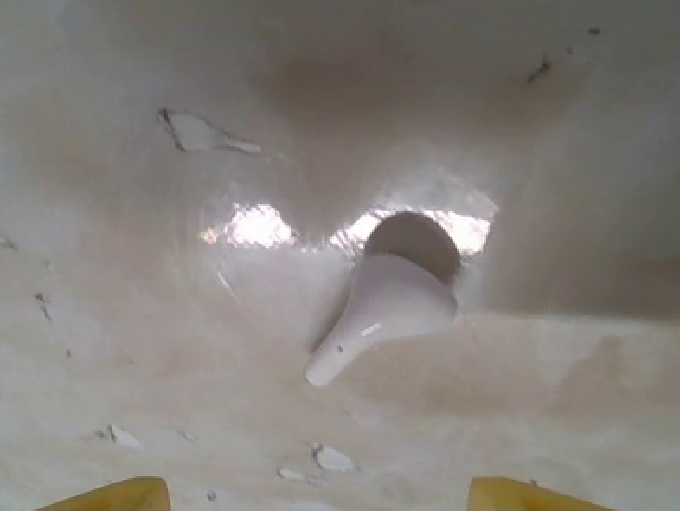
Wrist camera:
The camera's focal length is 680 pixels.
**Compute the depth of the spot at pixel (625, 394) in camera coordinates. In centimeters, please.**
That's 11.6 cm.

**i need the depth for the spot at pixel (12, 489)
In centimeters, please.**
Its depth is about 17.0 cm.

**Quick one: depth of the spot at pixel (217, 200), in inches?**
It's 4.4 in away.

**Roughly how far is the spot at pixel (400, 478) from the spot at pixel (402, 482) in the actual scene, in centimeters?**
It comes to 0.1 cm.

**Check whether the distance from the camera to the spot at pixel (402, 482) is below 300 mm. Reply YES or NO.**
YES.

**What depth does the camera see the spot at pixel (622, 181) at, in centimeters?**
9.7 cm from the camera.

